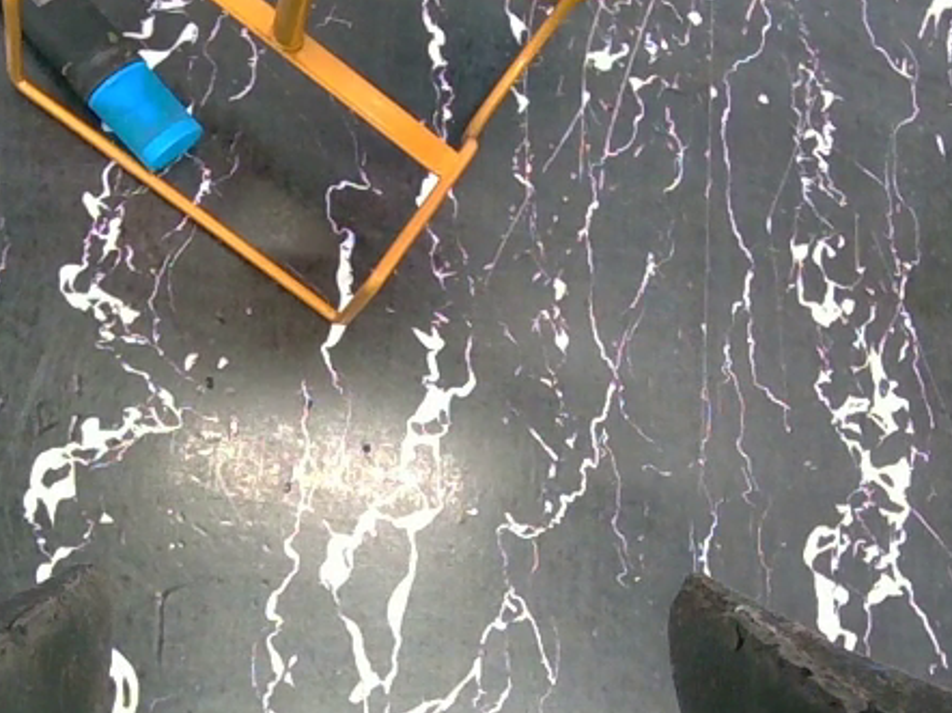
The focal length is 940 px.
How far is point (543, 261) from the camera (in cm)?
38.8
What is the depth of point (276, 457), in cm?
34.9
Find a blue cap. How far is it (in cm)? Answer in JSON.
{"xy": [136, 106], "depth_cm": 33.5}
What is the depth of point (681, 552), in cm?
39.0
